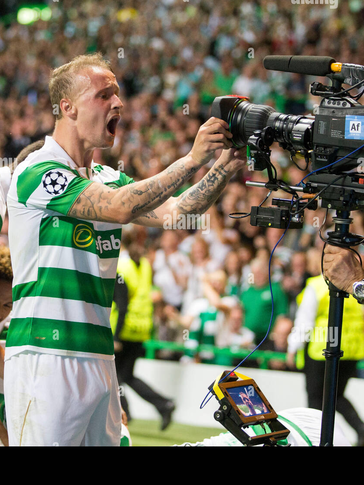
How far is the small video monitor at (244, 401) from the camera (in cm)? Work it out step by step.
Edge pixels: (219, 383), (276, 417)
Actual size ~ 27.1 cm
Apparent size = sqrt((276 - 219)**2 + (417 - 383)**2) = 66 px
Focal length ~ 670 px
Depth = focal length * actual size / apparent size = 670 * 27.1 / 66 = 275.1 cm
